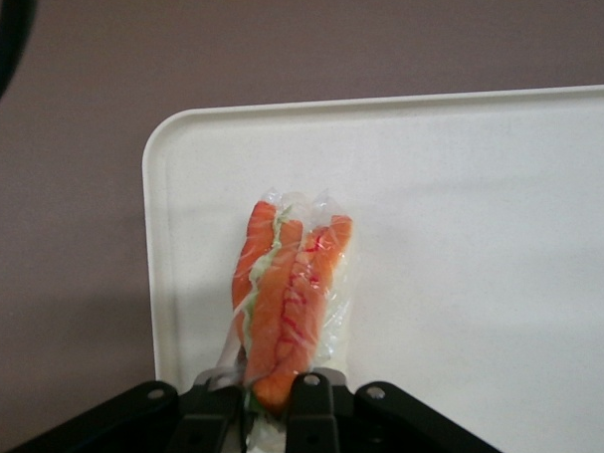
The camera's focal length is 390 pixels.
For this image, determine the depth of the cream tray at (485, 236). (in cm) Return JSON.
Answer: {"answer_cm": 24.5}
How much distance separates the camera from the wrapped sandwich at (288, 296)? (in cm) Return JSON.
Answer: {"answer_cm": 13.4}
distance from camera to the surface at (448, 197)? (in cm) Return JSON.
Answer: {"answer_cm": 24.6}
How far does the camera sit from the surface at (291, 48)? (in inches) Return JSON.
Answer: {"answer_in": 9.9}
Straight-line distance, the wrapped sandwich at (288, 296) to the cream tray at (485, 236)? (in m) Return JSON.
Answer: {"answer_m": 0.166}
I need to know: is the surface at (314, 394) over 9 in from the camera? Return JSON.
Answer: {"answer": false}
